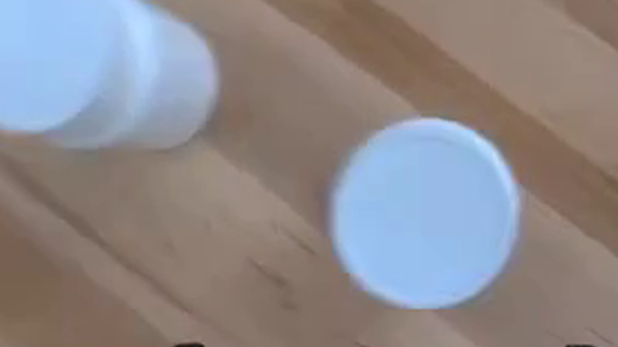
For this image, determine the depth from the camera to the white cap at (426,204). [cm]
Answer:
About 13.8 cm
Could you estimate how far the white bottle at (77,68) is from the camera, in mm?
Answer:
About 146 mm
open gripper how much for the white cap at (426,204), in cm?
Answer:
About 3.5 cm
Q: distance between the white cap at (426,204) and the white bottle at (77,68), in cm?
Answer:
About 7.5 cm
